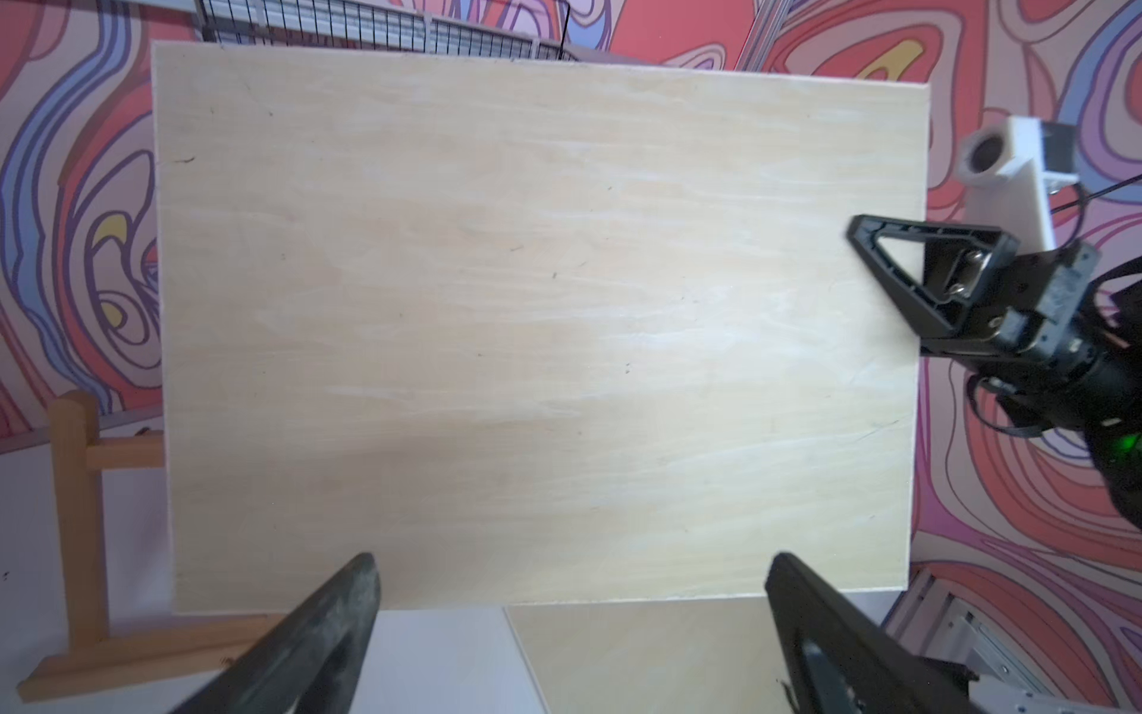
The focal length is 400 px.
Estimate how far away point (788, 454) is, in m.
0.247
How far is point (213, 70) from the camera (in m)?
0.211
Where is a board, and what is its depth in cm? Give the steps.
Position in the image: (541, 360)
Opposite edges: (162, 327), (907, 327)
Size in the image = 907 - 162 = 745 px
True size ≈ 42.9 cm
Depth = focal length × true size / size in the image = 400 × 42.9 / 745 = 23.0 cm
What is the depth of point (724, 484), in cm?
24.4
